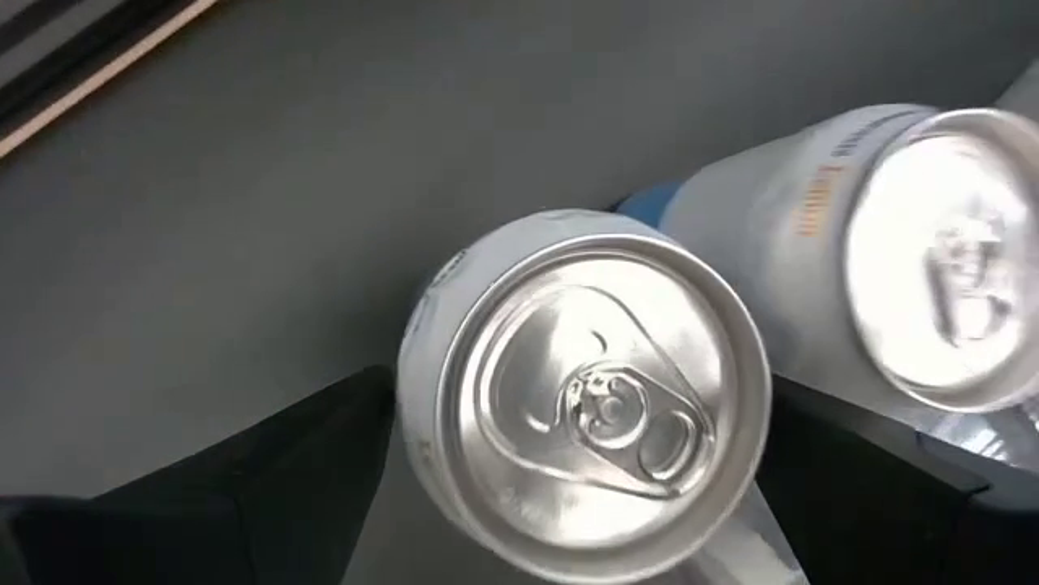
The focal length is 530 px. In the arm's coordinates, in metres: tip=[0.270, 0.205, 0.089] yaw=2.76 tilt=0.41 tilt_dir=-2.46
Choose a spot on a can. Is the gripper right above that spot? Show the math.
Can: pixel (585, 390)
Where the gripper would land: (572, 390)
Error right in the image ≈ -0.006 m (measured parallel to the ground, though from here the point appears right of the landing spot)
Error up in the image ≈ 0.005 m
Image right, in the arm's axes = (cos(yaw), sin(yaw)) = (cos(2.76), sin(2.76)) = (-0.928, 0.372)
Image up, in the arm's axes = (-sin(yaw), cos(yaw)) = (-0.372, -0.928)
Move = error right × image right + error up × image up = -0.006 × (-0.928, 0.372) + 0.005 × (-0.372, -0.928) = (0.004, -0.007) m
Target = tip + move = (0.270, 0.205) + (0.004, -0.007) = (0.274, 0.198) m
Length of the move = √(0.004² + (-0.007)²) = 0.008 m
Lined up (within 0.02 m)? 0.008 < 0.02, so yes
